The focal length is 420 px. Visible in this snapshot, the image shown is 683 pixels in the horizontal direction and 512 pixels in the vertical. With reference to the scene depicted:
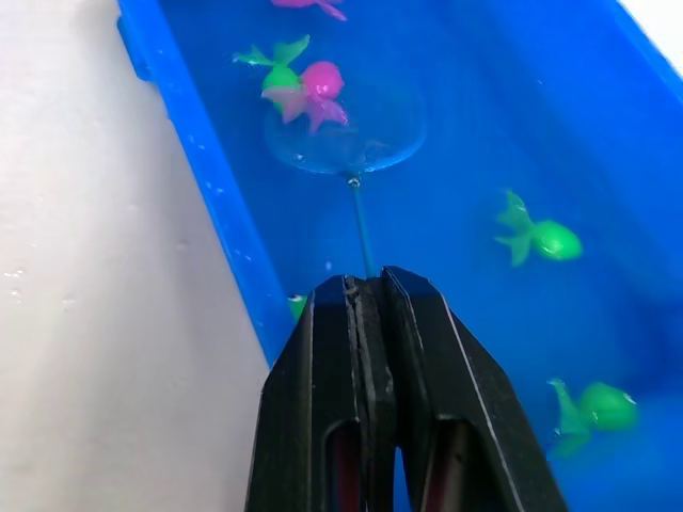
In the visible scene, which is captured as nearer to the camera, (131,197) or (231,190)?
(231,190)

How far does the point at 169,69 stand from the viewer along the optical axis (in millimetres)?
128

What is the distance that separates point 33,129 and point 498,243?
0.21 metres

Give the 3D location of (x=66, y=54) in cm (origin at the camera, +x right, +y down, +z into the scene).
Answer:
(-13.1, -9.5, 19.7)

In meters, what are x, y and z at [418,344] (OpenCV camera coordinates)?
(0.012, 0.014, 0.064)

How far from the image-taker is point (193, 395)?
0.508 ft

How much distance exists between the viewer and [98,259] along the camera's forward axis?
0.551 ft

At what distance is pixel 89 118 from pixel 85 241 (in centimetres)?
6.0

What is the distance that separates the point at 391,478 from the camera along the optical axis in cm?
6.3

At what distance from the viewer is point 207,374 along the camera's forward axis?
15.8 centimetres

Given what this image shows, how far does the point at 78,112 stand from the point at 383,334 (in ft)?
0.61

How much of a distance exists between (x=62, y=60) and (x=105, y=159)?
59 mm

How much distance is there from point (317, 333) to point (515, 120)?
0.18 metres

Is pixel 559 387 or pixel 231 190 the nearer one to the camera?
pixel 231 190

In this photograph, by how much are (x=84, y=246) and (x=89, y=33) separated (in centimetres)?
11.2

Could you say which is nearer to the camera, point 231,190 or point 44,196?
point 231,190

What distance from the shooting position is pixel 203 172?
0.379 feet

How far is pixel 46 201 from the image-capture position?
0.568 feet

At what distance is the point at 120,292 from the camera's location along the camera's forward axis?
16.5 cm

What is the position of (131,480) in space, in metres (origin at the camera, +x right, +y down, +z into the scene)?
(-0.072, 0.079, 0.142)

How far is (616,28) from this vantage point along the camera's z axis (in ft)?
0.57
